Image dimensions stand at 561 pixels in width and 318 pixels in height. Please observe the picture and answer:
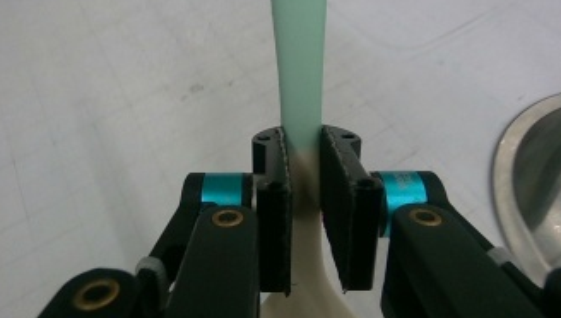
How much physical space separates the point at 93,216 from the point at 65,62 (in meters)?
0.12

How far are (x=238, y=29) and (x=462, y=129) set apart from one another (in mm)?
152

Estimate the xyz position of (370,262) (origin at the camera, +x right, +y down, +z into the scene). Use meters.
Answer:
(0.019, 0.021, 0.079)

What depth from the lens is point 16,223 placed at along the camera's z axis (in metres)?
0.19

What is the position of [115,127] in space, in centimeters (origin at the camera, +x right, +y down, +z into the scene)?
(-9.7, -1.9, 21.4)

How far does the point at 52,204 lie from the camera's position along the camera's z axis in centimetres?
19.1

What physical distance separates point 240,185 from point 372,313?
10.3 cm

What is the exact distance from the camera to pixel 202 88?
8.81 inches

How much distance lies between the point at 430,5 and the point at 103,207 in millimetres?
240

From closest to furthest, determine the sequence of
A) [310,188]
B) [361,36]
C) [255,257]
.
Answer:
[255,257], [310,188], [361,36]

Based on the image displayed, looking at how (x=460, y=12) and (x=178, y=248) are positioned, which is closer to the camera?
(x=178, y=248)

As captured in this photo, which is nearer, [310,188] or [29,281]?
[310,188]

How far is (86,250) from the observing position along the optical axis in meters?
0.18

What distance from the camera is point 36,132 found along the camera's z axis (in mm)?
215

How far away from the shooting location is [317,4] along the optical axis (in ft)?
0.28

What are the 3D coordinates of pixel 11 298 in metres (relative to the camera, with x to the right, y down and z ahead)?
(-0.125, 0.065, 0.169)

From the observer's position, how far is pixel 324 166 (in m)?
0.10

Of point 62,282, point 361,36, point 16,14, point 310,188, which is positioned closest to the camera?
point 310,188

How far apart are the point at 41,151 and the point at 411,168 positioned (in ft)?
0.67

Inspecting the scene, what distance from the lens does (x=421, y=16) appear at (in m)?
0.25

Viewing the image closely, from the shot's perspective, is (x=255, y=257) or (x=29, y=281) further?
(x=29, y=281)

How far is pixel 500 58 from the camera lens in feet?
0.74

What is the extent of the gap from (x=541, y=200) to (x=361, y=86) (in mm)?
104
